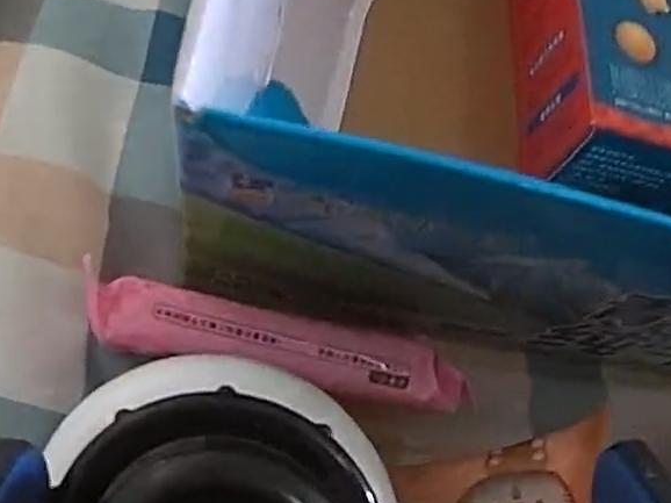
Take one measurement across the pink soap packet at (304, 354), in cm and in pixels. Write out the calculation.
Physical span: about 9.9 cm
Edge pixels: (87, 302), (467, 393)
Span in the image = sqrt((467 - 87)^2 + (393 - 302)^2) = 391 px
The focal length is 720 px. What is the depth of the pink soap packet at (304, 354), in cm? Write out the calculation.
Distance from the camera = focal length * physical span / span in the image = 720 * 9.9 / 391 = 18.2 cm
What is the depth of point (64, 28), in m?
0.235
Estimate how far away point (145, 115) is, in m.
0.233
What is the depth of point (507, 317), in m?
0.194
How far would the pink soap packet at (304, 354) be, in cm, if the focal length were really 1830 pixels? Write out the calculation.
Distance from the camera = focal length * physical span / span in the image = 1830 * 9.9 / 391 = 46.3 cm
